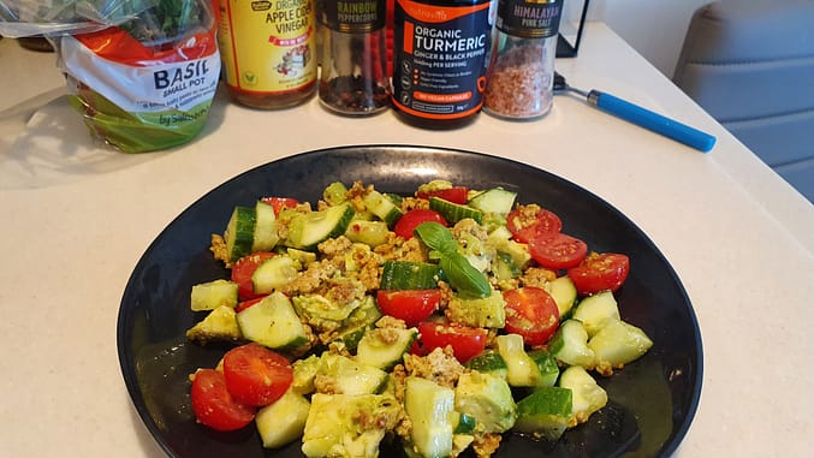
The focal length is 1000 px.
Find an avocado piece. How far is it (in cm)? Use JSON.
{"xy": [486, 402], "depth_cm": 41.1}
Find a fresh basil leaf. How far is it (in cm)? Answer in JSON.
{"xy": [464, 275], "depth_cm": 45.5}
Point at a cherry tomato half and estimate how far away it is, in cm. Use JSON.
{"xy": [256, 374], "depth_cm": 41.8}
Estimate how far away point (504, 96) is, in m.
0.653
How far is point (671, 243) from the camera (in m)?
0.558
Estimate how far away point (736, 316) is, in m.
0.509
